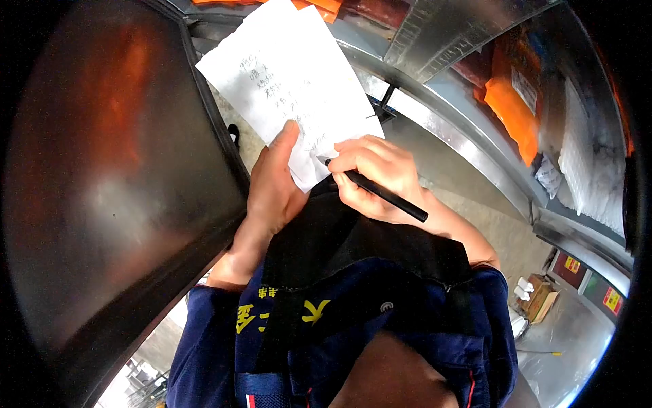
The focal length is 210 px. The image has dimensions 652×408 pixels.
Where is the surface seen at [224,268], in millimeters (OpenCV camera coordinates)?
(-132, 86, 255)

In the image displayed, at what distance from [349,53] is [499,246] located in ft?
6.434

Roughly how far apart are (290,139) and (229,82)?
8.4 cm

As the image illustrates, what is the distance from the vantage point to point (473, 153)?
0.361 m

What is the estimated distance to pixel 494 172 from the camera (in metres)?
0.366

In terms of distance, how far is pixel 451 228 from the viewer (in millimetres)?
235

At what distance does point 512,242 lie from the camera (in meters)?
1.447

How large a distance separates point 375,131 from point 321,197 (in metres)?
0.098

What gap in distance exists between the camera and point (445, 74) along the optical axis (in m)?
0.293

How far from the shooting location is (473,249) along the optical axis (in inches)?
9.31

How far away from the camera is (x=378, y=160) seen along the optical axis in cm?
17.5

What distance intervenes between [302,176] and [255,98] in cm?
10.0

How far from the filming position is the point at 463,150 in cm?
36.1

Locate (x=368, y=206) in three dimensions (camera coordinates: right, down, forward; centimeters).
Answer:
(4.6, 0.1, 20.1)

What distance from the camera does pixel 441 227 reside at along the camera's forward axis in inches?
9.01

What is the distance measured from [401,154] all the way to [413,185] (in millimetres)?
32

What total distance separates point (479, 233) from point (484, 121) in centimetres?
23.3

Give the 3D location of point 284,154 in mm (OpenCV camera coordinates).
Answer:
(-36, -49, 198)
